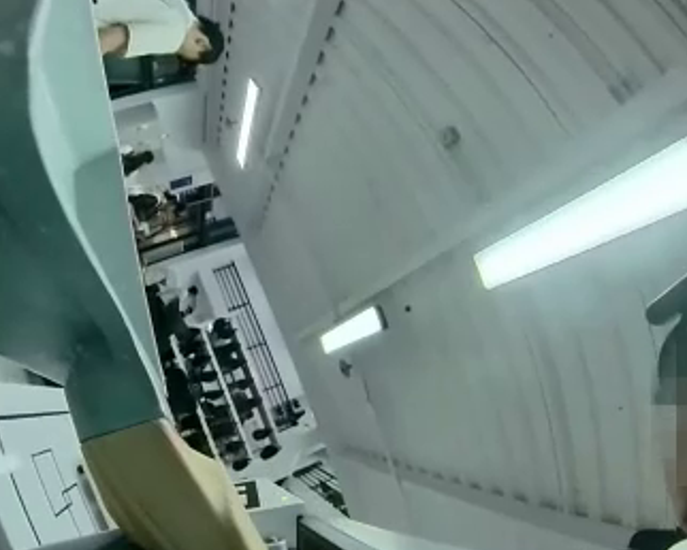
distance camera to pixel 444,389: 270 cm
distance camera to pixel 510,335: 211 cm
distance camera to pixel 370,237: 312 cm
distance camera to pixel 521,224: 169 cm
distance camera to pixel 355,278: 348 cm
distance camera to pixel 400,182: 264 cm
